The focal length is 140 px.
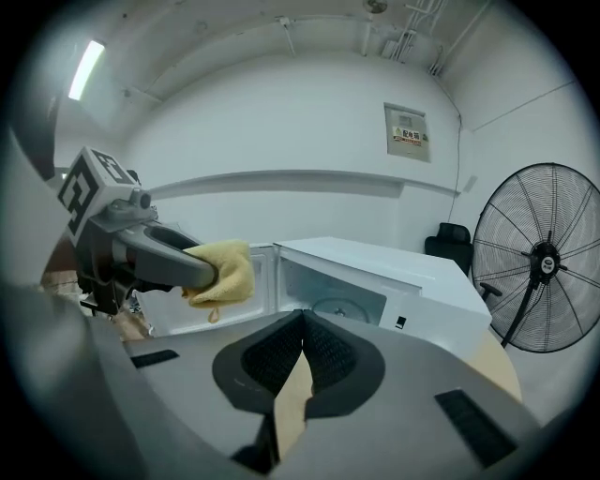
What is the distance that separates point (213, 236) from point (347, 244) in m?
1.54

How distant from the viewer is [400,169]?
100.1cm

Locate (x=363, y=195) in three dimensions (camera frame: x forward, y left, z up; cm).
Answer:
(119.4, -55.4, 40.0)

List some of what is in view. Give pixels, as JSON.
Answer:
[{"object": "ceiling strip light", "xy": [91, 58]}]

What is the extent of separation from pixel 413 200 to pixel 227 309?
1553 mm

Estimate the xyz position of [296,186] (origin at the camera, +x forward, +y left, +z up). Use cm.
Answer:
(124.8, 5.1, 49.0)

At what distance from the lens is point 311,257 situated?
0.30 m

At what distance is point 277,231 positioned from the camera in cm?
135.3

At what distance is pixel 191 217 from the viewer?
144.3 centimetres

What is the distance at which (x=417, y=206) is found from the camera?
3.573 feet

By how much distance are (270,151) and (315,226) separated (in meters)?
0.79

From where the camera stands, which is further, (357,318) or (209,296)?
(357,318)

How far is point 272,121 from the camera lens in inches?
41.49

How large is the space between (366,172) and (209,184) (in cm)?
157.9

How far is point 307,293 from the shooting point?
1.673 ft

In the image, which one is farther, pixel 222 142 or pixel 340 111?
pixel 222 142

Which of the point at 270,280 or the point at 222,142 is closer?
the point at 270,280

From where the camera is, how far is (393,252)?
0.34 metres
